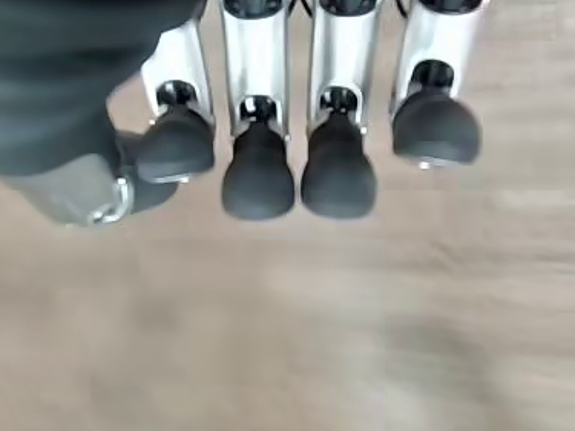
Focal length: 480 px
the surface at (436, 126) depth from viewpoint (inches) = 4
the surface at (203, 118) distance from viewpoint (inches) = 5
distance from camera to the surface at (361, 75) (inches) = 5
